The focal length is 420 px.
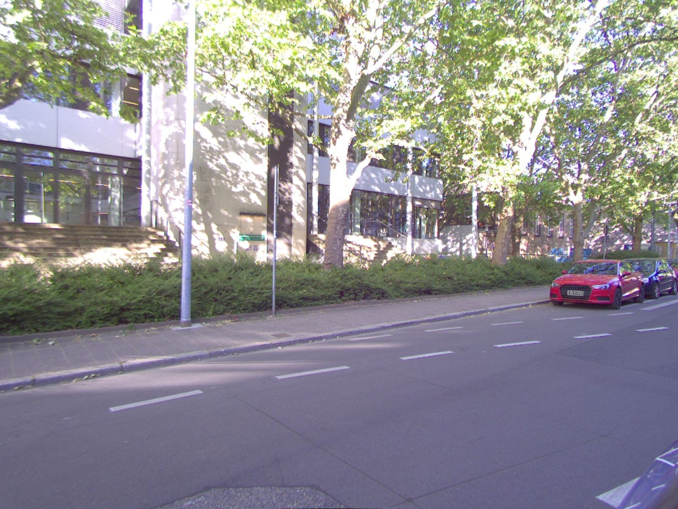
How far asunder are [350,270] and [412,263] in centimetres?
357

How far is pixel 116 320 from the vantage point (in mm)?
7446

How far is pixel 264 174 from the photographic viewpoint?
18.3 m

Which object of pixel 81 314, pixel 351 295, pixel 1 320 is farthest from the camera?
pixel 351 295

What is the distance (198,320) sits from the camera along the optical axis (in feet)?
27.2

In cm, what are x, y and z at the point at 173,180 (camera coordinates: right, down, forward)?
(-649, -279, 1639)

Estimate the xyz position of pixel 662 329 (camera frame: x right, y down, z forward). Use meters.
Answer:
(6.47, 1.44, 8.54)

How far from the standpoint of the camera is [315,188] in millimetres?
21408

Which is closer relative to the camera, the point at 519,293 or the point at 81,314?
the point at 81,314

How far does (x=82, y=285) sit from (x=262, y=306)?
351 centimetres

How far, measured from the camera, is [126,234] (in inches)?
585

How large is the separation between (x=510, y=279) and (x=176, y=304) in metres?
12.8

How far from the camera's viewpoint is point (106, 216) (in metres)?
18.9

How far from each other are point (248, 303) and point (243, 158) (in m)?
10.1

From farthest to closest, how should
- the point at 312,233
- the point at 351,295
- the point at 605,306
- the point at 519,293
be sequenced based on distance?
the point at 312,233, the point at 519,293, the point at 605,306, the point at 351,295

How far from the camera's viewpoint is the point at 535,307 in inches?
489

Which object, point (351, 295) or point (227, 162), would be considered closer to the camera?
point (351, 295)

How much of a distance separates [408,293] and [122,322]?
25.5ft

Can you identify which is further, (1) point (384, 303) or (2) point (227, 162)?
(2) point (227, 162)

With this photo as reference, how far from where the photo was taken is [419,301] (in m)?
12.0

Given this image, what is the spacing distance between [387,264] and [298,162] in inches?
305

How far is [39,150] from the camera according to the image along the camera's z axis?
67.8 feet

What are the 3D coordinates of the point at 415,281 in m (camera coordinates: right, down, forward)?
(2.33, 0.81, 12.97)
